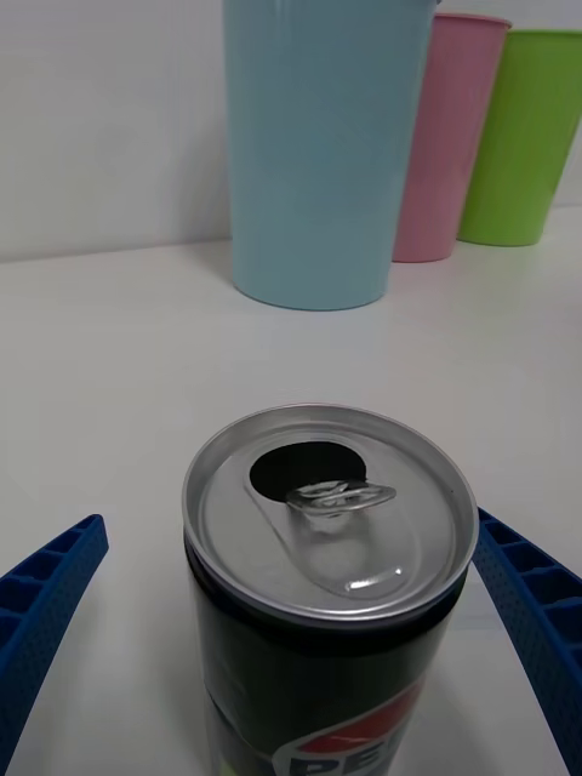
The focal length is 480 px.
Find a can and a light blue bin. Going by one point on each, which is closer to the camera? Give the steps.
Can: pixel (326, 577), depth ≈ 7.5 cm
Light blue bin: pixel (321, 123), depth ≈ 33.2 cm
Comparison: 7.5 < 33.2
Answer: can
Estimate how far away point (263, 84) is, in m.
0.328
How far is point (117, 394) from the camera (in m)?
0.296
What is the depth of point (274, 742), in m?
0.088
